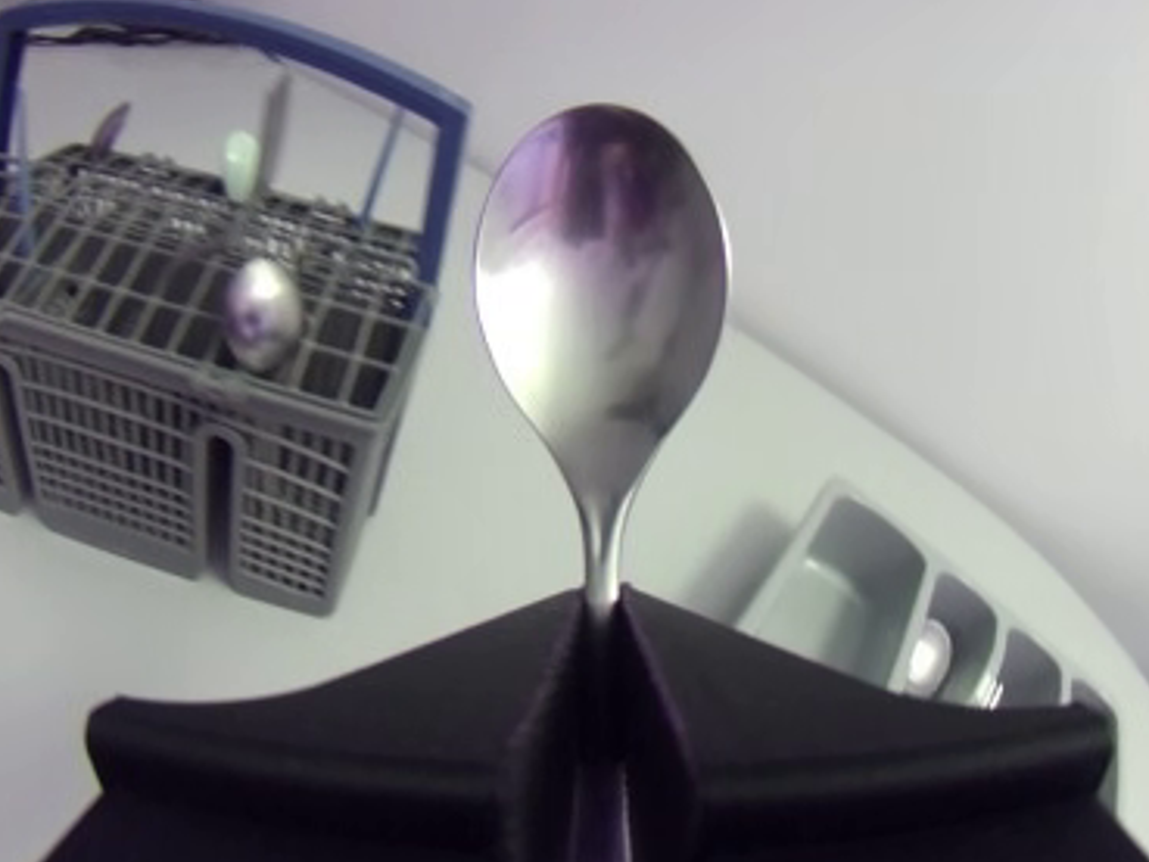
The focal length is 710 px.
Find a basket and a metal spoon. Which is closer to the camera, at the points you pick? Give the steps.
Basket: at (197, 465), depth: about 22.5 cm
Metal spoon: at (599, 266), depth: about 10.9 cm
Comparison: 10.9 < 22.5
Closer to the camera: metal spoon
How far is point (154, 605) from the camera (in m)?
0.25
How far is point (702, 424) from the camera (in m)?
0.54
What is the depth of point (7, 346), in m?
0.18
